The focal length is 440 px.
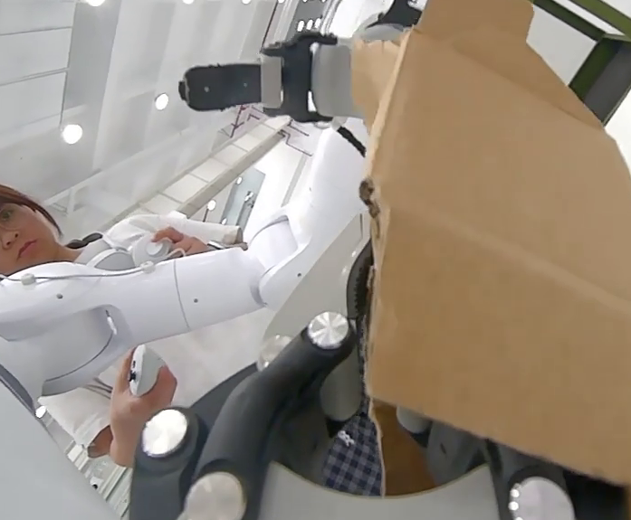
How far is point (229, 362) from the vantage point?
0.80m

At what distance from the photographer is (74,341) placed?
20.37 inches

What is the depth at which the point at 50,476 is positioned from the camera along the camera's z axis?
0.39 meters

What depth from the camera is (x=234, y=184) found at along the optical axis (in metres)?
6.27

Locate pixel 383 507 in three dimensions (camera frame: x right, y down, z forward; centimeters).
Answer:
(0.9, 3.4, 6.2)

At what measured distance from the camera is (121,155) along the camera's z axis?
5.32m

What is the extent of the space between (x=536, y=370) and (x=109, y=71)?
17.082 ft

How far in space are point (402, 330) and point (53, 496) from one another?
417 mm

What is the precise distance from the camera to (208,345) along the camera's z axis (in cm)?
80.9

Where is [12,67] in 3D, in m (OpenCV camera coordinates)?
(-2.508, -1.590, 3.757)

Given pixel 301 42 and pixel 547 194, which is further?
pixel 301 42

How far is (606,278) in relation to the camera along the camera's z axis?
0.07 meters

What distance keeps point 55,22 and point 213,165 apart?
273.0cm

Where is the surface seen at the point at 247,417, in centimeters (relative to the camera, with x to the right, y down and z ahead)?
(-1.1, 2.5, 7.5)

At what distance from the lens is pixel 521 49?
0.12m

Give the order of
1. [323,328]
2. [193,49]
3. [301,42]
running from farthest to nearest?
[193,49], [301,42], [323,328]

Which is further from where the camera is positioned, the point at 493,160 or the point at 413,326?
the point at 493,160

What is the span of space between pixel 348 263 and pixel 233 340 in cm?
73.4

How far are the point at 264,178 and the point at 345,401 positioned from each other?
624.4 cm

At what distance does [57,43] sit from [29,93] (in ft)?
1.65

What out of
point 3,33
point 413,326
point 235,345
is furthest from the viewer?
point 3,33

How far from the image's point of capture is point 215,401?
8.6 cm
